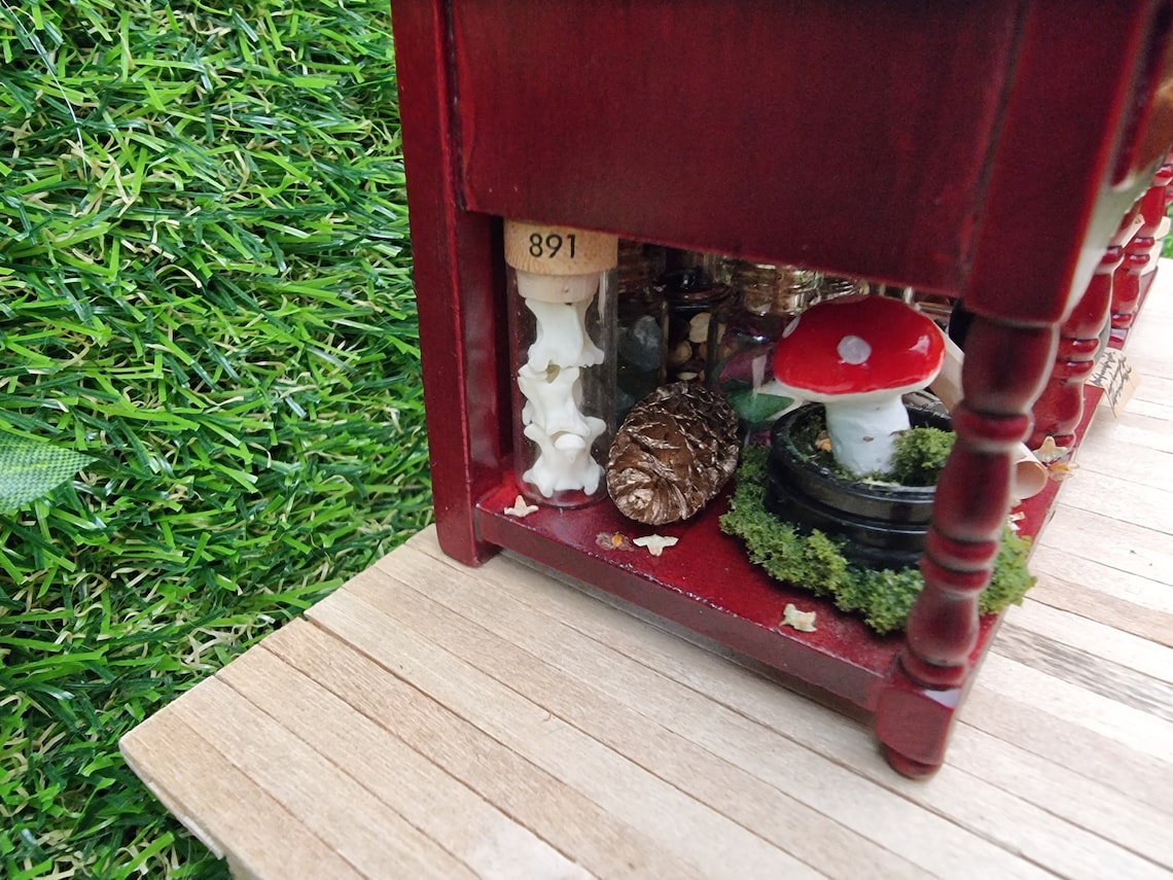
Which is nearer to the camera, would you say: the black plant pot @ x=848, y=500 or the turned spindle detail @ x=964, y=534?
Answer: The turned spindle detail.
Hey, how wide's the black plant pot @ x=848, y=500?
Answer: 20 millimetres.
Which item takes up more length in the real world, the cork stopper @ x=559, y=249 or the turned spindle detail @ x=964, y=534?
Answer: The turned spindle detail.
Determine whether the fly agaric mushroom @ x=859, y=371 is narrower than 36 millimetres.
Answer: Yes.
